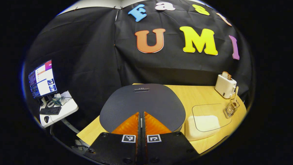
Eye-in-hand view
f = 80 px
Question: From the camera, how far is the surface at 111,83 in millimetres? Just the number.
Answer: 809

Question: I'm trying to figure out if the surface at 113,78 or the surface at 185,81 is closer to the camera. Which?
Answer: surface at 185,81

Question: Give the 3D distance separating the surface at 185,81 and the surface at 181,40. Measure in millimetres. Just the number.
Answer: 428

